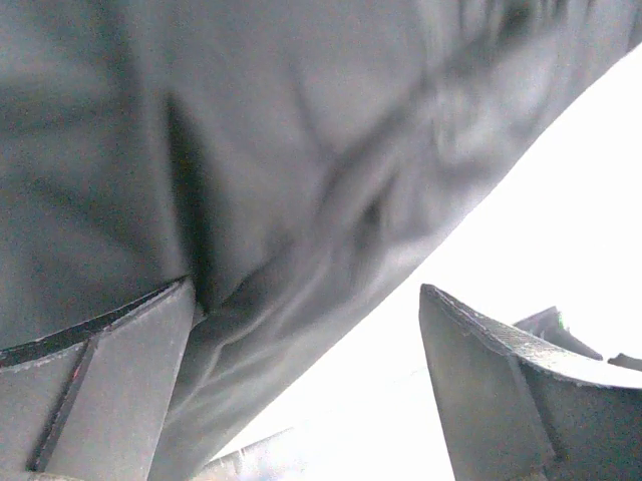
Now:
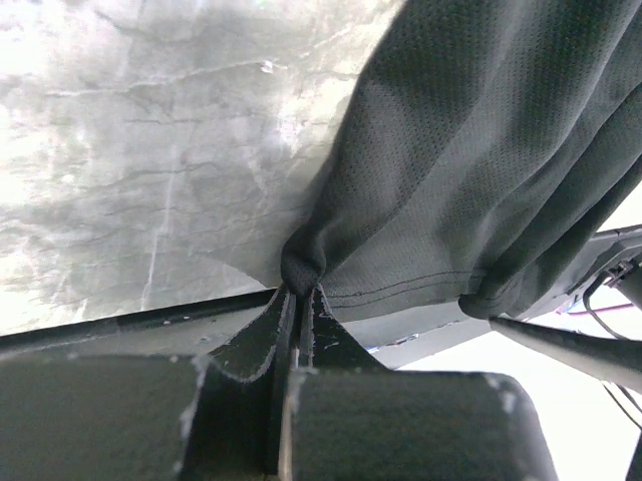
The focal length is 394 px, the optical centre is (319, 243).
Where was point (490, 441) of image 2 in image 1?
on the gripper
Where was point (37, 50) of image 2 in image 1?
out of view
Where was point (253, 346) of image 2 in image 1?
on the gripper
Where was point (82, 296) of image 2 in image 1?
out of view
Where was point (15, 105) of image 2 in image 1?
out of view
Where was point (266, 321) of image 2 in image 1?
on the gripper
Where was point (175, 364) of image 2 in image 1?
on the gripper
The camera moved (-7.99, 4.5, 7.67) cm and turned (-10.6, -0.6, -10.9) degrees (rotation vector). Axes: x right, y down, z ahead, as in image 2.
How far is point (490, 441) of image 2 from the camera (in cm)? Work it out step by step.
Same point in image 1: it moves with the camera, so can't triangulate
Estimated depth ≈ 2.9 cm
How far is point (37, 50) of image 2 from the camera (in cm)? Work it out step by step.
Same point in image 1: out of view, so can't triangulate
Estimated depth ≈ 6.2 cm
